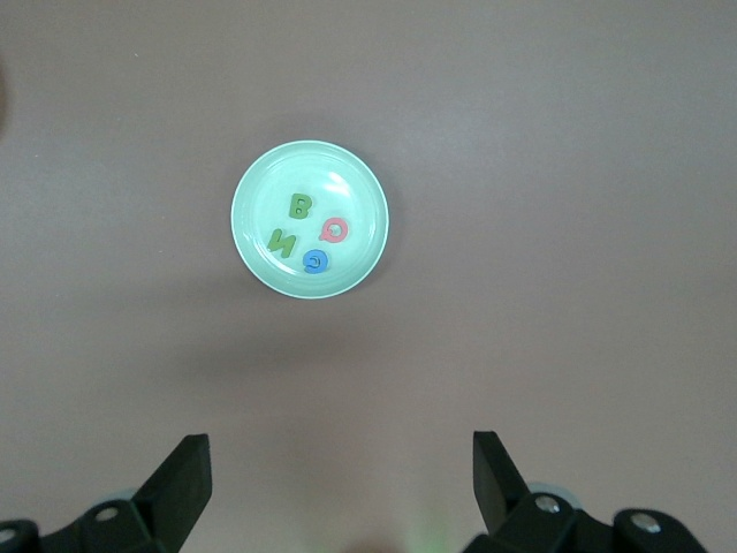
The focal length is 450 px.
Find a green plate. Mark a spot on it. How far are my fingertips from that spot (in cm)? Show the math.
Where the fingertips would meet: pixel (341, 440), depth ~ 16.4 cm
Green plate: pixel (311, 212), depth ~ 58.0 cm
Forward = object depth - fingertip depth = 58.0 - 16.4 = 41.6 cm
Right of the fingertips ~ -6.7 cm
Down from the fingertips ~ -14.5 cm
Total distance = sqrt(forward**2 + right**2 + down**2) = sqrt(41.6**2 + (-6.7)**2 + (-14.5)**2) = 44.6 cm
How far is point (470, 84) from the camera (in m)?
0.555
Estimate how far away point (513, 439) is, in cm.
64.1
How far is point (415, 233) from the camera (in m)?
0.588
